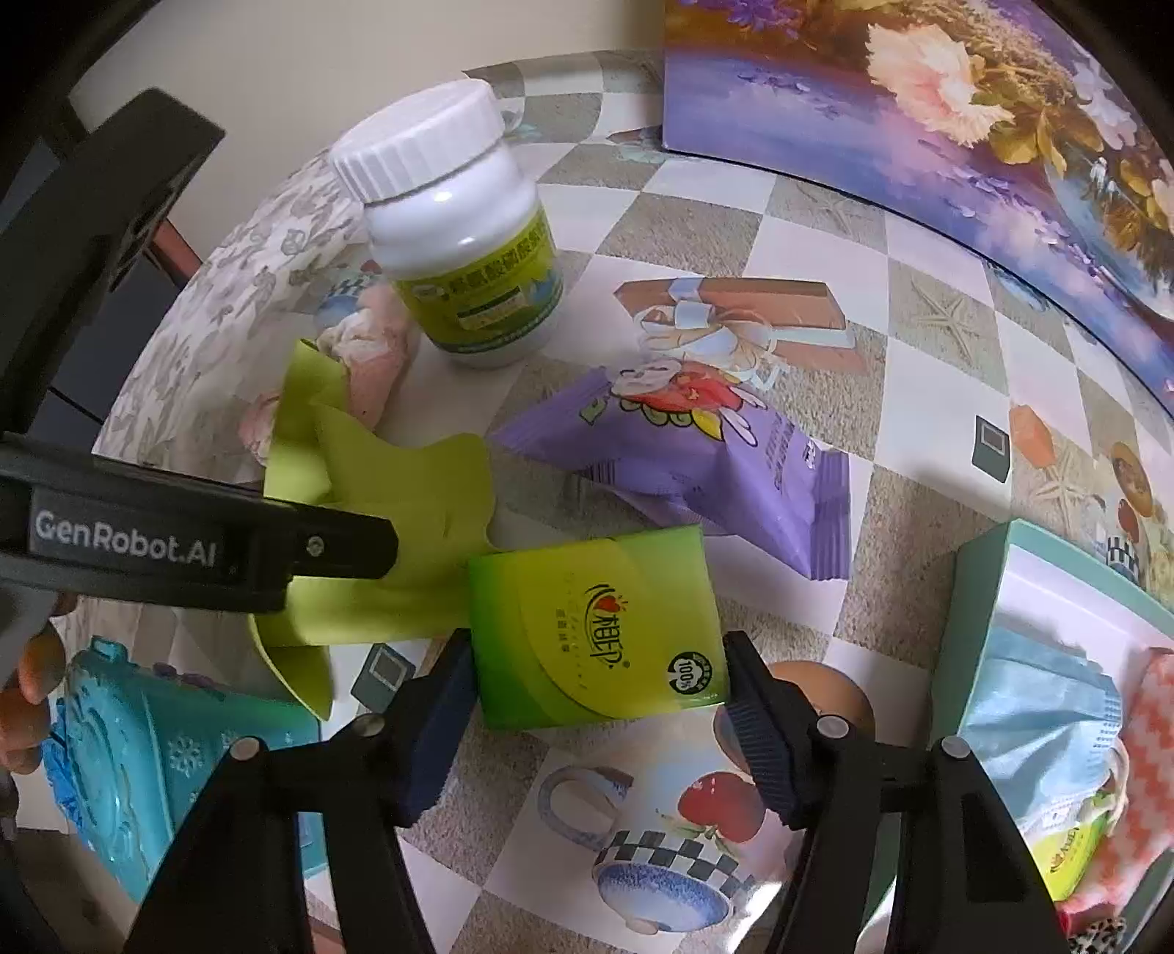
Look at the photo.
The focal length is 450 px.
1. Right or left: which direction should I push the teal box seen at 976,588 to widen its gap from the photo's centre line?
A: right B: left
A: right
2. Tapping the teal box seen at 976,588 on its left edge sends it which way, away from the centre or toward the centre of the image?
A: toward the centre B: away from the centre
B: away from the centre
